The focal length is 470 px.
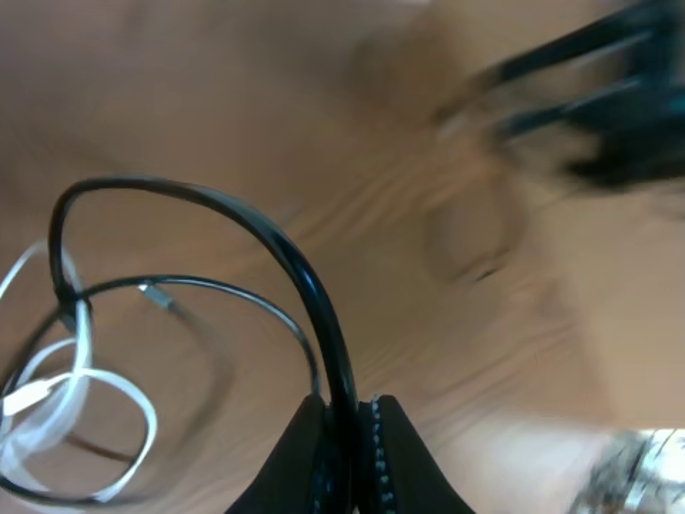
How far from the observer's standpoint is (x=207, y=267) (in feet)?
1.40

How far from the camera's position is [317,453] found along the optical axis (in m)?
0.07

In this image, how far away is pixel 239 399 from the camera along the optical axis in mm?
409

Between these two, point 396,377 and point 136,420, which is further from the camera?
point 396,377

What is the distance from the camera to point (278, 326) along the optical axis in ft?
1.48

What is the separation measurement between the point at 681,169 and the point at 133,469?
1.326 feet

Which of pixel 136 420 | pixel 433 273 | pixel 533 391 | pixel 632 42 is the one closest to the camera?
pixel 632 42

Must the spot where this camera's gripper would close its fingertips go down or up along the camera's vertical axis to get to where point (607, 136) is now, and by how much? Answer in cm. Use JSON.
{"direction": "up", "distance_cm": 9.3}

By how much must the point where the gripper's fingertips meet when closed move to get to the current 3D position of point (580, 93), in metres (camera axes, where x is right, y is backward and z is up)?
(0.112, -0.121, 0.111)

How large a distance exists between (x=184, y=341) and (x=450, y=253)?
0.37 m

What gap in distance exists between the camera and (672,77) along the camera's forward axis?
21.0cm

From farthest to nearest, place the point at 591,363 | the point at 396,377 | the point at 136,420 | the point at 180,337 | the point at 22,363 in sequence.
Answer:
the point at 591,363, the point at 396,377, the point at 180,337, the point at 136,420, the point at 22,363

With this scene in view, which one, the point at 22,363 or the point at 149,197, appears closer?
the point at 22,363

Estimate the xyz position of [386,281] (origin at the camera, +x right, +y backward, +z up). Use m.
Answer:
(0.052, -0.548, -0.029)

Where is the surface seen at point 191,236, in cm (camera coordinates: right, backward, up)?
(-13.7, -42.5, 1.9)

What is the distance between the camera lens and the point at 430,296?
0.58m

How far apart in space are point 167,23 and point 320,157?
0.21 meters

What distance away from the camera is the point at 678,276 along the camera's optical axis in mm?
654

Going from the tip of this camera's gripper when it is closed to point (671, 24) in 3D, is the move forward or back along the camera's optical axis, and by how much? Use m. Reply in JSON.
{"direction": "forward", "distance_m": 0.113}

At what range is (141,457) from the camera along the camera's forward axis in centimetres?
35.4

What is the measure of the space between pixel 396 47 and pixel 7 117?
20.21 inches

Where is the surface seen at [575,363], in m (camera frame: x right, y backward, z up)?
(0.378, -0.740, -0.172)

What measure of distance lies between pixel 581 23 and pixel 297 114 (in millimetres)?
446

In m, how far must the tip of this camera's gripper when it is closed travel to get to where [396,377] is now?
0.44

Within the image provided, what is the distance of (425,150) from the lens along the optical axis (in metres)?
0.66

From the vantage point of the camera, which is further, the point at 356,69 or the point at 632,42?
the point at 356,69

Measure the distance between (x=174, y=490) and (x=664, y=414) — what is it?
742mm
